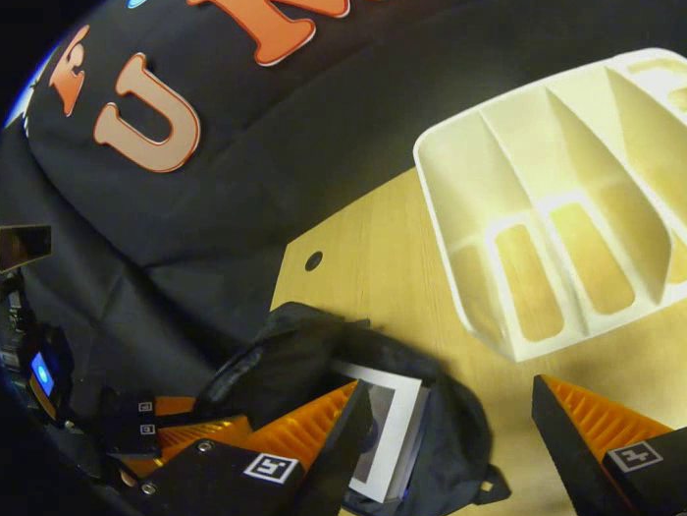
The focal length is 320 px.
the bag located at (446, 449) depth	21.7 cm
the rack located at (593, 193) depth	28.5 cm
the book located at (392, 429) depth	25.3 cm
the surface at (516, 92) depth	24.9 cm
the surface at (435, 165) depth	32.1 cm
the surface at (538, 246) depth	31.2 cm
